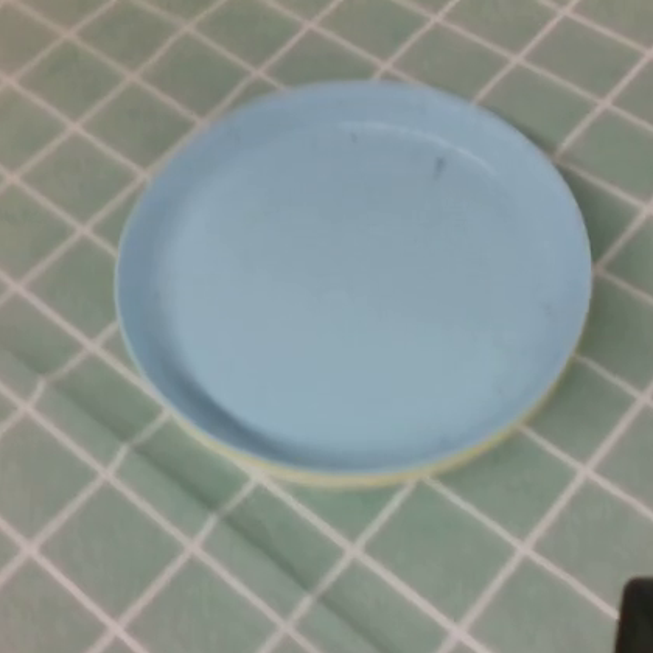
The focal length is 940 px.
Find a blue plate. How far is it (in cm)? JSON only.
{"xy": [356, 272], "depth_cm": 39.8}
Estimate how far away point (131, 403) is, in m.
0.384
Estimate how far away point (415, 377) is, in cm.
37.3
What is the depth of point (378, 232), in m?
0.405
